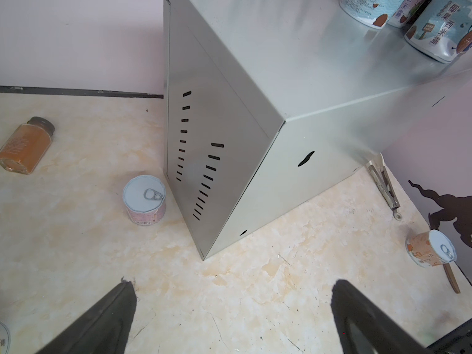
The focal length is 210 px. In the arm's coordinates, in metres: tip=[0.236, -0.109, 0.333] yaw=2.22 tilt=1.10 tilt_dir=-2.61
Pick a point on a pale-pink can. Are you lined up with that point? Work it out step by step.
Pale-pink can: pixel (144, 201)
Where the gripper would land, going straight down: (184, 326)
Error right in the picture ~ -0.098 m
Error up in the picture ~ 0.174 m
Picture right, in the arm's axes = (cos(yaw), sin(yaw)) = (cos(2.22), sin(2.22)) = (-0.605, 0.797)
Picture up, in the arm's axes = (-sin(yaw), cos(yaw)) = (-0.797, -0.605)
Move = error right * picture right + error up * picture up = -0.098 * (-0.605, 0.797) + 0.174 * (-0.797, -0.605) = (-0.079, -0.183) m
New position = tip + move = (0.236, -0.109) + (-0.079, -0.183) = (0.157, -0.292) m
Distance to move = sqrt((-0.079)**2 + (-0.183)**2) = 0.199 m
Lined up (within 0.02 m)? 0.199 >= 0.02, so no
